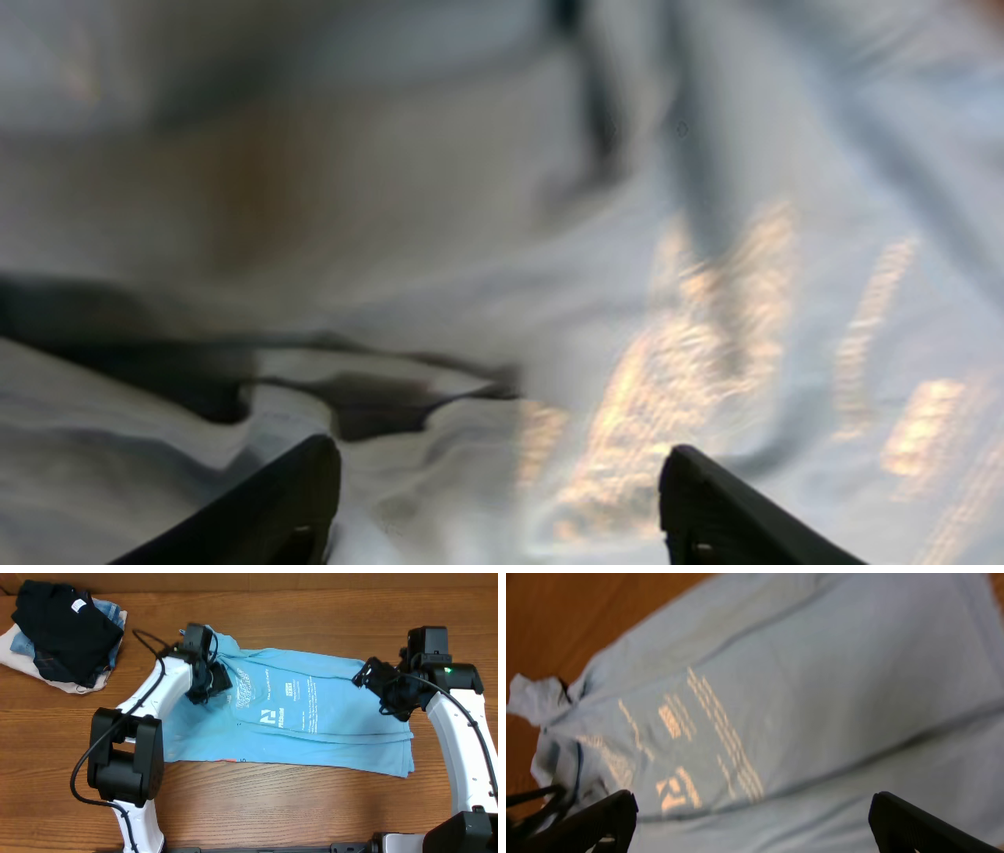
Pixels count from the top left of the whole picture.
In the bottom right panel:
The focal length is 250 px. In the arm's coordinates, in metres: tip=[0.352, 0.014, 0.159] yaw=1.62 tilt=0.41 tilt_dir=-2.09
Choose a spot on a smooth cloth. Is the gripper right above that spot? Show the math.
Smooth cloth: pixel (818, 689)
Going straight down, the gripper lands at: (813, 714)
Offset right in the picture ≈ 0.003 m
Offset up in the picture ≈ 0.024 m
Picture right, in the arm's axes = (cos(yaw), sin(yaw)) = (cos(1.62), sin(1.62)) = (-0.049, 0.999)
Picture up, in the arm's axes = (-sin(yaw), cos(yaw)) = (-0.999, -0.049)
Move = offset right × picture right + offset up × picture up = 0.003 × (-0.049, 0.999) + 0.024 × (-0.999, -0.049) = (-0.024, 0.002) m
Goal = tip + move = (0.352, 0.014) + (-0.024, 0.002) = (0.328, 0.016) m
Length of the move = √((-0.024)² + 0.002²) = 0.024 m
Lined up (within 0.02 m)? 0.024 ≥ 0.02, so no
